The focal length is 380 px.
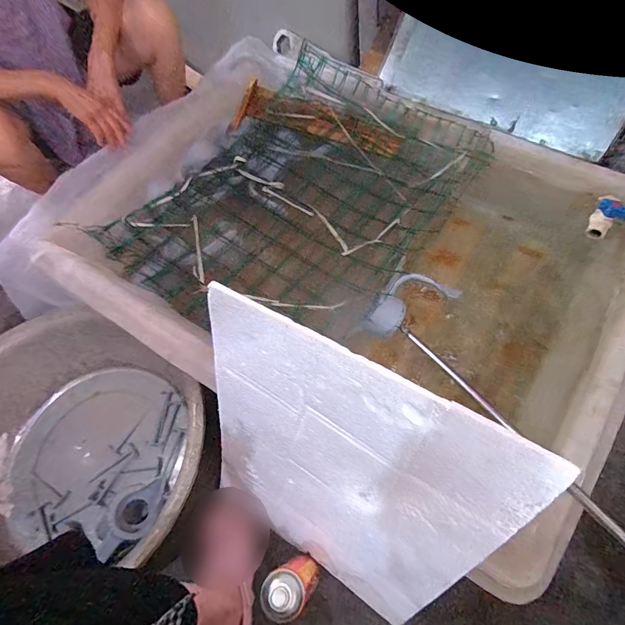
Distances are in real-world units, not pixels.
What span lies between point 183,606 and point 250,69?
109.4 cm

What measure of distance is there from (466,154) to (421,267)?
0.272m

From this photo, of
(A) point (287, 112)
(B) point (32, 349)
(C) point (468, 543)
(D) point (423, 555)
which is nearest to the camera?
(C) point (468, 543)

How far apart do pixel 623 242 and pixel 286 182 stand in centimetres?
71.6

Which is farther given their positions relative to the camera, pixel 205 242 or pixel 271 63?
pixel 271 63

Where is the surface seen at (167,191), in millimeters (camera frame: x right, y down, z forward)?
(-326, -275, 890)

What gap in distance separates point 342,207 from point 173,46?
22.13 inches

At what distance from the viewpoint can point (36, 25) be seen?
843 mm

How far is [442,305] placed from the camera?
0.776 meters

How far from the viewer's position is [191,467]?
65.4cm

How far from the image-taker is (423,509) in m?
0.439

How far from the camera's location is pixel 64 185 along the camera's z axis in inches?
32.89

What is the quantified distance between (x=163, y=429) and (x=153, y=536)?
11.01 inches

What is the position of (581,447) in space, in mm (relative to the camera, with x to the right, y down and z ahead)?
(388, 195, 517)

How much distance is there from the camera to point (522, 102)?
0.794 m

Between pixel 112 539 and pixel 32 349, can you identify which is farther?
pixel 32 349

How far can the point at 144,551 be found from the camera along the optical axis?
597 mm

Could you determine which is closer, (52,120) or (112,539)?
(112,539)

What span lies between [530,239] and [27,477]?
4.042ft

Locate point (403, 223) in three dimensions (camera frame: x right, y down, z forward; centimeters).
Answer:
(19.4, -18.5, 78.8)

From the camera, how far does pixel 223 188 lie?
88.7cm

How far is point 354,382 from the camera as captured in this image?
1.309ft

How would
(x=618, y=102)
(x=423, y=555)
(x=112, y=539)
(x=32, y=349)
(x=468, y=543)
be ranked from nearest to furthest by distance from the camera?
(x=468, y=543) < (x=423, y=555) < (x=112, y=539) < (x=618, y=102) < (x=32, y=349)
